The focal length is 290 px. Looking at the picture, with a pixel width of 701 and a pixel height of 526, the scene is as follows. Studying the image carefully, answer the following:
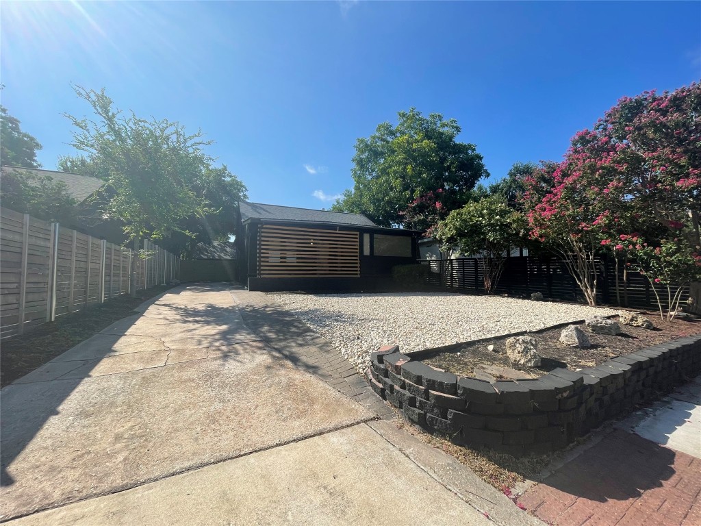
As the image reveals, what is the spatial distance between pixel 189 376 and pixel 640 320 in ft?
22.5

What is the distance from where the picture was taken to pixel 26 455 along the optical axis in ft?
5.85

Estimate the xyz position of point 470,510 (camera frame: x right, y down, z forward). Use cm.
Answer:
(66, 135, 156)

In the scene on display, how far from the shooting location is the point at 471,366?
2.84 m

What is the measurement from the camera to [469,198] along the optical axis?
17562mm

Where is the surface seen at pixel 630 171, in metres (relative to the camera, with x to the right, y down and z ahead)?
(6.01, -1.96, 6.13)

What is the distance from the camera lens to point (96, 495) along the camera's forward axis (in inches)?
59.7

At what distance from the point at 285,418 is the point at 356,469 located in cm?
76

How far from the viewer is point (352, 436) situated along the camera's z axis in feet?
7.00

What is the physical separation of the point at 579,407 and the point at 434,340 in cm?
190

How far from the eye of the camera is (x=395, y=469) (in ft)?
5.99

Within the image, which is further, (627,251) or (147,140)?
(147,140)

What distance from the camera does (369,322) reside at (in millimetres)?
5414

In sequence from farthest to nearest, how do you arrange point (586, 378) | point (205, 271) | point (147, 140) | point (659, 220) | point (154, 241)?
point (205, 271) > point (154, 241) > point (147, 140) > point (659, 220) > point (586, 378)

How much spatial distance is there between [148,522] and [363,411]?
5.17ft

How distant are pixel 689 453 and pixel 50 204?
50.1 ft

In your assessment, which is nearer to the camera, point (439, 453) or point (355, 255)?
point (439, 453)

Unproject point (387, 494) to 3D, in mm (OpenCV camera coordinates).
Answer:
(208, 1309, 1617)

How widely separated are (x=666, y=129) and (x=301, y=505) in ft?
28.5

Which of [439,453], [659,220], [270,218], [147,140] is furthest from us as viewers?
[270,218]

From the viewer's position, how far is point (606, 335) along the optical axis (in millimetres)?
4199

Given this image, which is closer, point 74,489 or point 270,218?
point 74,489

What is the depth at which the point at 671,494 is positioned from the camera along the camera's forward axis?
1797mm
